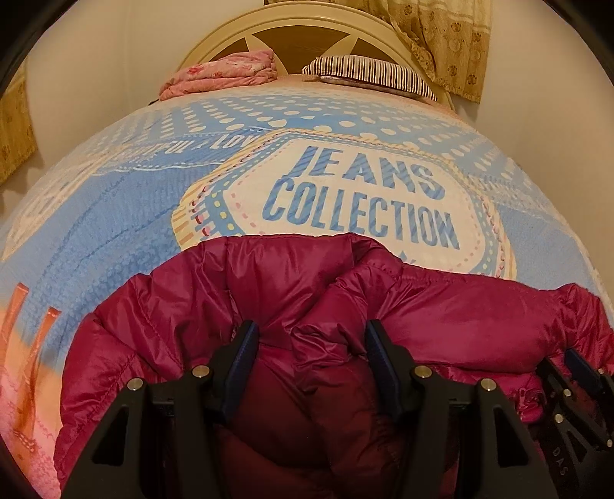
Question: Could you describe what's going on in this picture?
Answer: A shiny, dark pink padded garment lies bunched up on a bed, with black gripper parts in front of it. The bed has a blue printed cover with lettering on it, and a pinkish bundle and a striped pillow sit near the headboard. Patterned curtains hang in the background.

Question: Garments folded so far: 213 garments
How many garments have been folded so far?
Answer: So far, 213 garments have been folded.

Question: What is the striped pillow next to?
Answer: The striped pillow is next to a folded pinkish bundle, in front of the headboard.

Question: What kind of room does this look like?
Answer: A bedroom

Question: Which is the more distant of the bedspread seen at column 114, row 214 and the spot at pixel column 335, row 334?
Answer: bedspread seen at column 114, row 214

